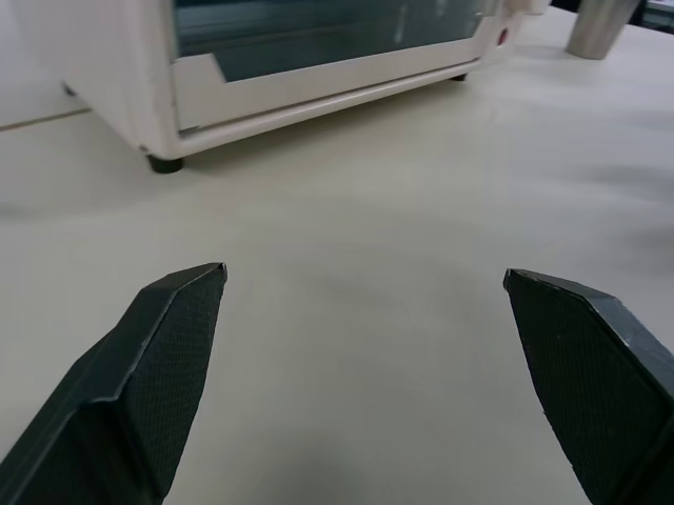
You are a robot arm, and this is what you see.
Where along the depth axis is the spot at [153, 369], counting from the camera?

roughly 0.063 m

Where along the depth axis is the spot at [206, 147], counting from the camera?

roughly 0.199 m

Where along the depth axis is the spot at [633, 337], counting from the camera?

roughly 0.065 m

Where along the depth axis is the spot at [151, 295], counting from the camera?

roughly 0.073 m

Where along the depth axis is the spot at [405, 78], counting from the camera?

roughly 0.271 m

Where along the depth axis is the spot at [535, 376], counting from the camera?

roughly 0.086 m

